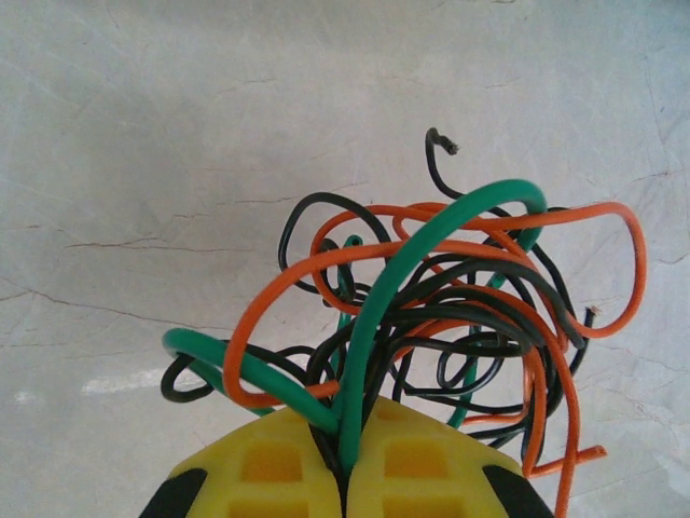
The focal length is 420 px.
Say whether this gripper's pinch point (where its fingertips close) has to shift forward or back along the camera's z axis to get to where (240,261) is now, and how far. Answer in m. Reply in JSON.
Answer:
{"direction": "forward", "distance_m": 0.038}

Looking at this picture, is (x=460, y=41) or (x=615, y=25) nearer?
(x=460, y=41)

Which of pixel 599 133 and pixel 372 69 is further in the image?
pixel 599 133

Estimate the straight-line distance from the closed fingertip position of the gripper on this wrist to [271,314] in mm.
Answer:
55

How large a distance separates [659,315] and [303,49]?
235 millimetres

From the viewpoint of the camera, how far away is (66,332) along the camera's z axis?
4.57 inches

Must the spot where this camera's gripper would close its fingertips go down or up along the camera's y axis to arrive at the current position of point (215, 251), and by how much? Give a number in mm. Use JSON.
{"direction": "up", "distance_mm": 38}

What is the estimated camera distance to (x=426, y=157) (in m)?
0.148

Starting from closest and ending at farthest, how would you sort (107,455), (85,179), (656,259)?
(85,179) → (107,455) → (656,259)

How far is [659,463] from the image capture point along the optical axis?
10.81 inches

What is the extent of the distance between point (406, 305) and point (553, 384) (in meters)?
0.035

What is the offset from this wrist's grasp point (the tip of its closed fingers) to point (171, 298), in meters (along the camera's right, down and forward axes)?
(-0.050, -0.024, 0.032)

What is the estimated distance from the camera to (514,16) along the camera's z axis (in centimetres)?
14.7

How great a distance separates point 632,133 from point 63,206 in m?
0.220

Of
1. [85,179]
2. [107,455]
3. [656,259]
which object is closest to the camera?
[85,179]

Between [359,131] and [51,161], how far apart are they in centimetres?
8.6

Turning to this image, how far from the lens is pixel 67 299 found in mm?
114

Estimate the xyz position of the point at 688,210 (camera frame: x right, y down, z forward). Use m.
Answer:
(0.181, -0.026, 0.217)

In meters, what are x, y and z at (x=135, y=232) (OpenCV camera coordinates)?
(-0.056, -0.008, 0.117)

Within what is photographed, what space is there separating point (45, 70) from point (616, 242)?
22.9 centimetres

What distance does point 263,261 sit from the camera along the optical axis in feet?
0.438

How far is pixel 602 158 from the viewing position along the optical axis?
18.2 cm

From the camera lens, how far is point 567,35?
158 millimetres

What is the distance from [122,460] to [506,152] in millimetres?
170

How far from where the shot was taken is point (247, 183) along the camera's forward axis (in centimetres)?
12.6

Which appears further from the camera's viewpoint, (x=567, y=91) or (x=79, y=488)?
(x=567, y=91)

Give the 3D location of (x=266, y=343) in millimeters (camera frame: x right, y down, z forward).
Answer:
(-24, 28, 141)
